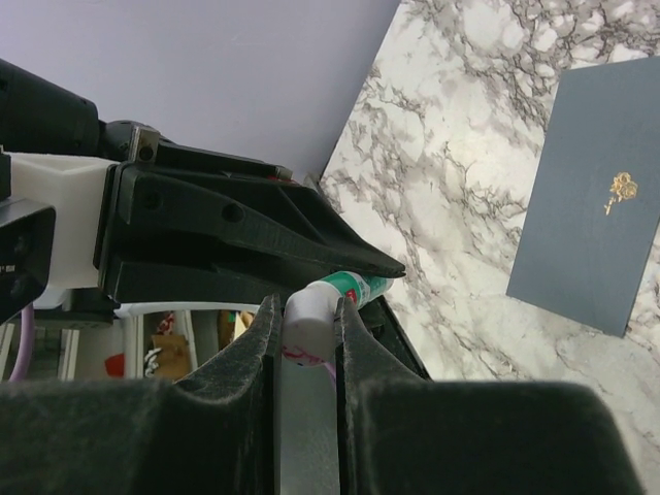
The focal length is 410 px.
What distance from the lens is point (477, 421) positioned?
0.03 meters

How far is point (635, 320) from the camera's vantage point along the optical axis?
31.0 cm

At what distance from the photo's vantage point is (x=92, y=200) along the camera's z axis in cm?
16.8

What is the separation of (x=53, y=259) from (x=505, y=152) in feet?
1.35

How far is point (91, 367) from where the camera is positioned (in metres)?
2.47

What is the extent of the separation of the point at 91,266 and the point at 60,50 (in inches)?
21.17

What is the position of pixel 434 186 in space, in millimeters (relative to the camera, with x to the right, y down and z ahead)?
(129, -82, 514)

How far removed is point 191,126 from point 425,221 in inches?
16.89

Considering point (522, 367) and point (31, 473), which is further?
point (522, 367)

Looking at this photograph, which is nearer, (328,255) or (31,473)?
(31,473)

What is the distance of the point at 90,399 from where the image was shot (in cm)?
3.3

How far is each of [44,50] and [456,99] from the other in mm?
553

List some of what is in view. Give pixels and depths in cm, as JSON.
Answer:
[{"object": "small gold emblem", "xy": [620, 190], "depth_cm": 32.7}]

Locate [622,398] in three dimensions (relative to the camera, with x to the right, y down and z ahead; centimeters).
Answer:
(22.7, 11.6, 31.3)

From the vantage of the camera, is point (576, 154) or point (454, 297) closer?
point (576, 154)

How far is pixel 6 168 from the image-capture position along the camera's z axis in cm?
14.4

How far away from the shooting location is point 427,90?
542mm

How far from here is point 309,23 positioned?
633mm
